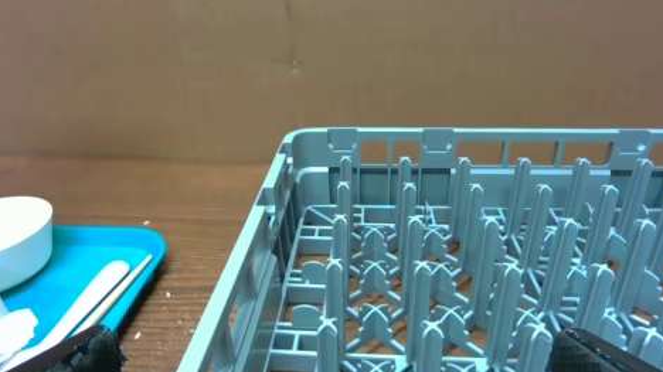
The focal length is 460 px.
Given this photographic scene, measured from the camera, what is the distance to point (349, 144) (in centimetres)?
46.1

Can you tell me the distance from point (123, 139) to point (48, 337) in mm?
385

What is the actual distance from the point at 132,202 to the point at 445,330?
1.320 feet

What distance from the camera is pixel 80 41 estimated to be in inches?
24.06

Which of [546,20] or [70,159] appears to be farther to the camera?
[70,159]

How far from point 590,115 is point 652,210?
158 mm

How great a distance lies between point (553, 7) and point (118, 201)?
556 mm

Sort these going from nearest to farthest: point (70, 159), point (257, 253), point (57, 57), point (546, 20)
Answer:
1. point (257, 253)
2. point (546, 20)
3. point (57, 57)
4. point (70, 159)

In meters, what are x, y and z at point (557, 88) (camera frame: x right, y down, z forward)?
(0.273, -0.118, 0.550)

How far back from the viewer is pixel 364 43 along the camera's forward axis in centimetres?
56.0

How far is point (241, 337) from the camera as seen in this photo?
0.832ft

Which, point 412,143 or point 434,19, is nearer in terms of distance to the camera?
point 412,143

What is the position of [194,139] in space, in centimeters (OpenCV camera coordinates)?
(-19.4, -6.6, 65.3)

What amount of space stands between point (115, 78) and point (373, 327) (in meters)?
0.507

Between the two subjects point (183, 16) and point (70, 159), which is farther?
point (70, 159)

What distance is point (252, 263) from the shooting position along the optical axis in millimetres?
296

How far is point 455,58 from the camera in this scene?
1.812 ft

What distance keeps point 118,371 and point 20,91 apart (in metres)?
0.713

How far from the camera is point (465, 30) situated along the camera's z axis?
0.536 metres

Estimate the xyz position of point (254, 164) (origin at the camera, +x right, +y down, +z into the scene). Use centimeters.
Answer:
(-10.8, -3.0, 65.0)

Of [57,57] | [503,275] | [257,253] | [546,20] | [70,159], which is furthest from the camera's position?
[70,159]

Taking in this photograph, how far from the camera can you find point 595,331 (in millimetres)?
284

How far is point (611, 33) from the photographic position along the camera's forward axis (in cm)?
51.5
